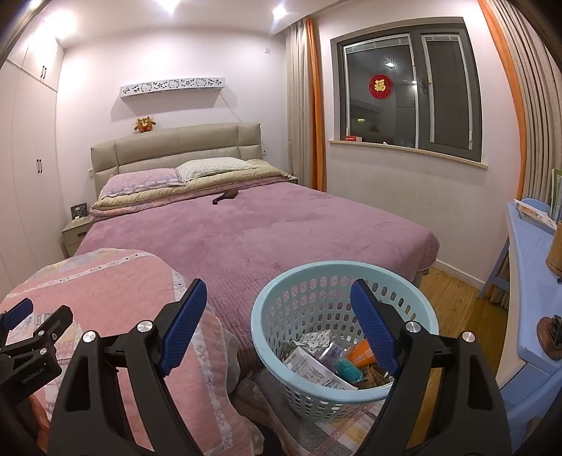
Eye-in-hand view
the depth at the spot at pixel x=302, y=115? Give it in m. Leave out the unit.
2.24
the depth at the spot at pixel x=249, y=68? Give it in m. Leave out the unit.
2.11
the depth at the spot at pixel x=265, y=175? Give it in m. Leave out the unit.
1.86
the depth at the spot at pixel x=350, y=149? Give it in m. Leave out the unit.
1.99
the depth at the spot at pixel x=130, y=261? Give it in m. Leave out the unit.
0.34
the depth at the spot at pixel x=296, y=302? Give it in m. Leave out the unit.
0.37
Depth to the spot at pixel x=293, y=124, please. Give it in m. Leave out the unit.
2.43
